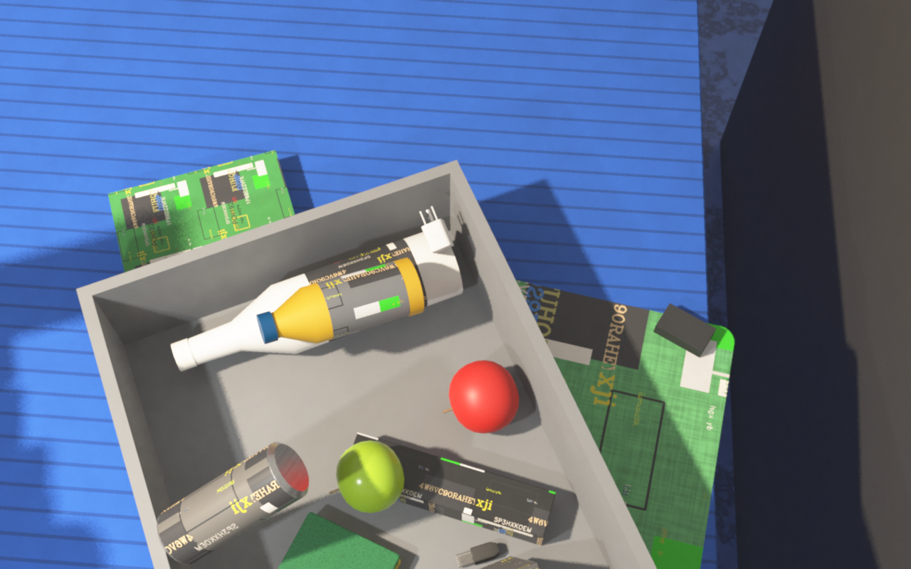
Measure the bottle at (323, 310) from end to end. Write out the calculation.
Physical span ~ 16.0 cm
Edge pixels: (259, 329), (420, 283)
Span in pixels = sqrt((420 - 259)**2 + (329 - 283)**2) = 167 px
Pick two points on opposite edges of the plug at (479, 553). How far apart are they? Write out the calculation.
Physical span ~ 4.0 cm
Edge pixels: (458, 561), (498, 548)
Span in pixels = sqrt((498 - 458)**2 + (561 - 548)**2) = 42 px
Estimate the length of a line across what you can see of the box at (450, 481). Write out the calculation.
Physical span ~ 5.2 cm
Edge pixels: (441, 514), (456, 462)
Span in pixels = sqrt((456 - 441)**2 + (514 - 462)**2) = 54 px
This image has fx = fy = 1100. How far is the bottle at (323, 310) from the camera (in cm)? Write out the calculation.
Distance = focal length * physical span / span in pixels = 1100 * 16.0 / 167 = 105.4 cm
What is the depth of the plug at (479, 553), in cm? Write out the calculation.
Distance = focal length * physical span / span in pixels = 1100 * 4.0 / 42 = 104.8 cm
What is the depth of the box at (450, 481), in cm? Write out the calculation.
Distance = focal length * physical span / span in pixels = 1100 * 5.2 / 54 = 105.9 cm
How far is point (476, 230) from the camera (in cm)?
110.3
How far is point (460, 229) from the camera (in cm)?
117.5
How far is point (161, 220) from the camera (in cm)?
120.6
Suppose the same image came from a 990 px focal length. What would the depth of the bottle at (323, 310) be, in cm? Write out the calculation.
Distance = focal length * physical span / span in pixels = 990 * 16.0 / 167 = 94.9 cm
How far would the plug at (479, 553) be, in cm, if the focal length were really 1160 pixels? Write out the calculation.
Distance = focal length * physical span / span in pixels = 1160 * 4.0 / 42 = 110.5 cm
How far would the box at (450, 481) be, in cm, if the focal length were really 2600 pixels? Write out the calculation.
Distance = focal length * physical span / span in pixels = 2600 * 5.2 / 54 = 250.4 cm
